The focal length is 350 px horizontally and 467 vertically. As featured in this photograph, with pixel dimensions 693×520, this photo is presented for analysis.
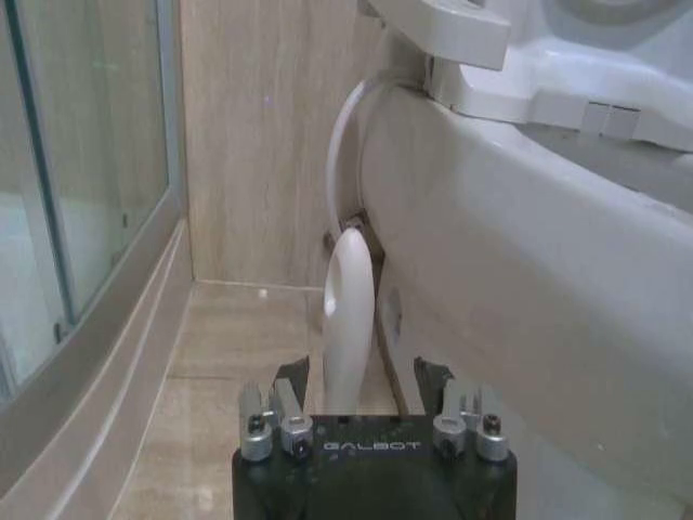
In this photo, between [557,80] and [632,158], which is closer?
[557,80]

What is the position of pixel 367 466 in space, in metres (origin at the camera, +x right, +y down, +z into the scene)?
(0.007, 0.054, 0.122)

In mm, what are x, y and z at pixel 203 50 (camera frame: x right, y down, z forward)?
(-275, -299, 660)

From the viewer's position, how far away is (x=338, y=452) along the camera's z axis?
12.8 cm

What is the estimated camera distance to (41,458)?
1.139 feet

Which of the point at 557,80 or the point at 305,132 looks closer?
the point at 557,80

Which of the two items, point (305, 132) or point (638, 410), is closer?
point (638, 410)

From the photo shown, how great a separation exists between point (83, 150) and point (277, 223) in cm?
38.6

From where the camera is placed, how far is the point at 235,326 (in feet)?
2.41

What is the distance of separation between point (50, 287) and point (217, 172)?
0.39 m

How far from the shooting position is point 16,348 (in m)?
0.35

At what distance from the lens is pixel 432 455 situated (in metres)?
0.13

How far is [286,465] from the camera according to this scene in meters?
0.12

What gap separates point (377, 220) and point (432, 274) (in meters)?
0.18

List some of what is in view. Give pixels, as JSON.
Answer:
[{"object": "toilet brush", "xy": [349, 313]}]

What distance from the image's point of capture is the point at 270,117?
2.331 ft

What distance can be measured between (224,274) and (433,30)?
2.136 feet

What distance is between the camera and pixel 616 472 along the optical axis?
271mm
